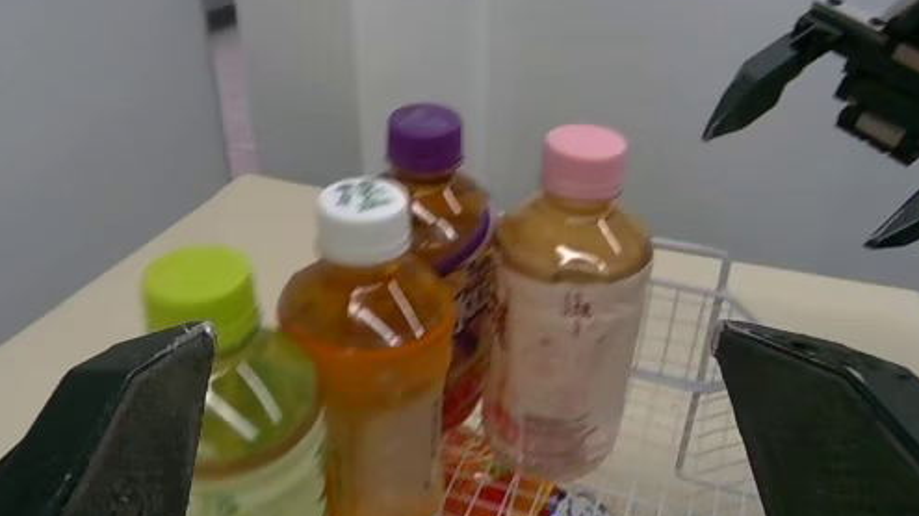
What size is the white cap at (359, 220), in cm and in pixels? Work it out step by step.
Actual size ~ 2.7 cm
Edges: (317, 219), (410, 223)
Apparent size = sqrt((410 - 317)**2 + (223 - 219)**2) = 93 px
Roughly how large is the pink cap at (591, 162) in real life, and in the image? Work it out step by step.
Actual size ~ 2.7 cm
Edges: (543, 162), (626, 162)
Apparent size = 626 - 543 = 83 px
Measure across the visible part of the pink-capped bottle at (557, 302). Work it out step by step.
Actual size ~ 5.2 cm
Edges: (497, 298), (643, 308)
Apparent size = sqrt((643 - 497)**2 + (308 - 298)**2) = 146 px
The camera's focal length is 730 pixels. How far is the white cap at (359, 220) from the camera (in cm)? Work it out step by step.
Distance = focal length * actual size / apparent size = 730 * 2.7 / 93 = 21.2 cm
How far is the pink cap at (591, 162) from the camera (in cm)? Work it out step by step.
Distance = focal length * actual size / apparent size = 730 * 2.7 / 83 = 23.7 cm
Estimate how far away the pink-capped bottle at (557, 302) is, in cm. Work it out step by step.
Distance = focal length * actual size / apparent size = 730 * 5.2 / 146 = 26.0 cm
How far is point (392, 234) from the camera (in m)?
0.209
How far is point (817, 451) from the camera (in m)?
0.077
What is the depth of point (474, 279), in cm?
27.6
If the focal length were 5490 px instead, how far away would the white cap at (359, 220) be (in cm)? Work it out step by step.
Distance = focal length * actual size / apparent size = 5490 * 2.7 / 93 = 159.4 cm
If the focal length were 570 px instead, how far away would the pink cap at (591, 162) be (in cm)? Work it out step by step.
Distance = focal length * actual size / apparent size = 570 * 2.7 / 83 = 18.5 cm
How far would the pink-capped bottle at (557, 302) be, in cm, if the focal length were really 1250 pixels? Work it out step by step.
Distance = focal length * actual size / apparent size = 1250 * 5.2 / 146 = 44.5 cm
